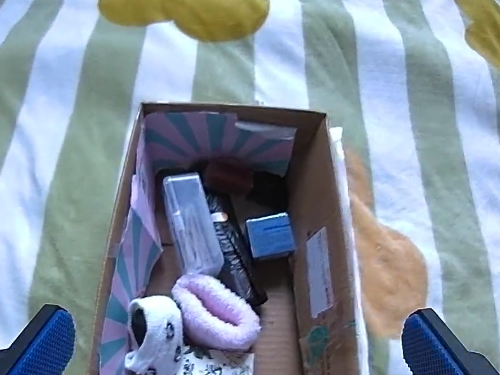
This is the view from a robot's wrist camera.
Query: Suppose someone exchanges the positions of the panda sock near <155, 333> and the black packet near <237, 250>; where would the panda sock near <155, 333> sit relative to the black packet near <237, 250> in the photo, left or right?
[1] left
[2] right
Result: [2]
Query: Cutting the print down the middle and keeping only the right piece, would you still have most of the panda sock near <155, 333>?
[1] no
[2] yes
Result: [1]
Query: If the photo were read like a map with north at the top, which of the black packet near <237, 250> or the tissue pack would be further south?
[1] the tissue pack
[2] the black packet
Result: [1]
